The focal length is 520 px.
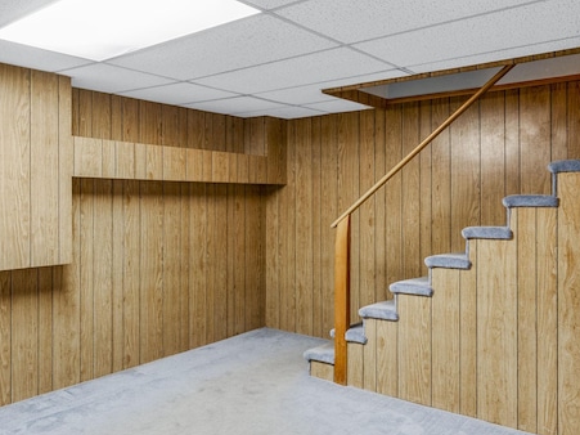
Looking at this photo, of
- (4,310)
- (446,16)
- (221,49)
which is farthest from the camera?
(4,310)

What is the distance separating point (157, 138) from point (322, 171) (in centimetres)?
162

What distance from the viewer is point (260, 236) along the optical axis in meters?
5.44

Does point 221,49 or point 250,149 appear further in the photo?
point 250,149

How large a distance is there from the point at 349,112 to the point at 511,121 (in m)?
1.45

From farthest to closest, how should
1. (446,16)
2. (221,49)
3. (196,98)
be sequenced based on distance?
(196,98) > (221,49) > (446,16)

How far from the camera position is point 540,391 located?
3067 millimetres

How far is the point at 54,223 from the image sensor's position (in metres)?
3.29

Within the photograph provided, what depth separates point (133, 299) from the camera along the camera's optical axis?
13.7 feet

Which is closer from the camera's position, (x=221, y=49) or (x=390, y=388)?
(x=221, y=49)

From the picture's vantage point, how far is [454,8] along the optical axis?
224 cm

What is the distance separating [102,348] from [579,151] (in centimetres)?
375

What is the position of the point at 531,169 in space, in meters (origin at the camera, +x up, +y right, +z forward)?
(0.35, 1.76, 3.86)

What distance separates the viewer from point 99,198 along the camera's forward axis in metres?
3.89

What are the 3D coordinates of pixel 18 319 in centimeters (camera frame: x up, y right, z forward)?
(-68, -182, 339)

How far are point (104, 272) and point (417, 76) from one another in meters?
2.69

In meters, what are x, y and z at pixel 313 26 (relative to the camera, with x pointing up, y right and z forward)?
(0.89, 0.11, 2.44)

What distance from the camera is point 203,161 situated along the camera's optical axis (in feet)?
14.7

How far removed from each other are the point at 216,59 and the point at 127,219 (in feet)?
5.62

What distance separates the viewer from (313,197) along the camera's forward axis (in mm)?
5126

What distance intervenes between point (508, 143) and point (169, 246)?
2847 mm

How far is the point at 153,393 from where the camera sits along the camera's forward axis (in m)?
3.57
